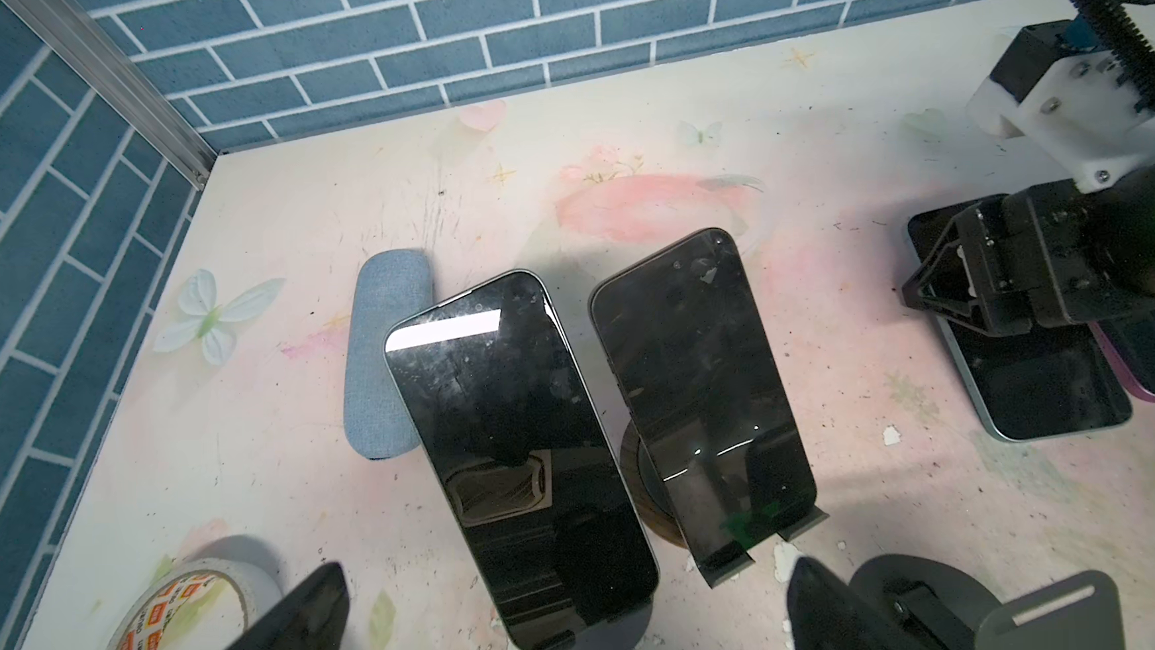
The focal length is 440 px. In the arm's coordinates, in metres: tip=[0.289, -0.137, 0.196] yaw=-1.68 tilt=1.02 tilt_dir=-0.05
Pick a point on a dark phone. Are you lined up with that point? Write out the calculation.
Dark phone: pixel (481, 365)
Going straight down, the gripper lands at: (586, 599)
Offset right in the image ≈ -0.037 m
Offset up in the image ≈ 0.075 m
Image right, in the arm's axes = (cos(yaw), sin(yaw)) = (cos(-1.68), sin(-1.68)) = (-0.109, -0.994)
Image up, in the arm's axes = (-sin(yaw), cos(yaw)) = (0.994, -0.109)
Move = offset right × image right + offset up × image up = -0.037 × (-0.109, -0.994) + 0.075 × (0.994, -0.109) = (0.079, 0.029) m
Goal = tip + move = (0.289, -0.137) + (0.079, 0.029) = (0.368, -0.108) m
Length of the move = √(0.079² + 0.029²) = 0.084 m
Lined up (within 0.02 m)? 0.084 ≥ 0.02, so no
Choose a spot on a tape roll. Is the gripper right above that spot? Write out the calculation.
Tape roll: pixel (212, 597)
Going straight down, the gripper lands at: (586, 599)
Offset right in the image ≈ -0.246 m
Offset up in the image ≈ 0.006 m
Image right, in the arm's axes = (cos(yaw), sin(yaw)) = (cos(-1.68), sin(-1.68)) = (-0.109, -0.994)
Image up, in the arm's axes = (-sin(yaw), cos(yaw)) = (0.994, -0.109)
Move = offset right × image right + offset up × image up = -0.246 × (-0.109, -0.994) + 0.006 × (0.994, -0.109) = (0.033, 0.244) m
Goal = tip + move = (0.289, -0.137) + (0.033, 0.244) = (0.322, 0.107) m
Length of the move = √(0.033² + 0.244²) = 0.246 m
Lined up (within 0.02 m)? 0.246 ≥ 0.02, so no
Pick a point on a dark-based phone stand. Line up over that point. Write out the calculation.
Dark-based phone stand: pixel (914, 622)
Going straight down, the gripper lands at: (586, 599)
Offset right in the image ≈ 0.161 m
Offset up in the image ≈ -0.011 m
Image right, in the arm's axes = (cos(yaw), sin(yaw)) = (cos(-1.68), sin(-1.68)) = (-0.109, -0.994)
Image up, in the arm's axes = (-sin(yaw), cos(yaw)) = (0.994, -0.109)
Move = offset right × image right + offset up × image up = 0.161 × (-0.109, -0.994) + (-0.011) × (0.994, -0.109) = (-0.028, -0.159) m
Goal = tip + move = (0.289, -0.137) + (-0.028, -0.159) = (0.261, -0.296) m
Length of the move = √((-0.028)² + (-0.159)²) = 0.161 m
Lined up already (within 0.02 m)? 0.161 ≥ 0.02, so no
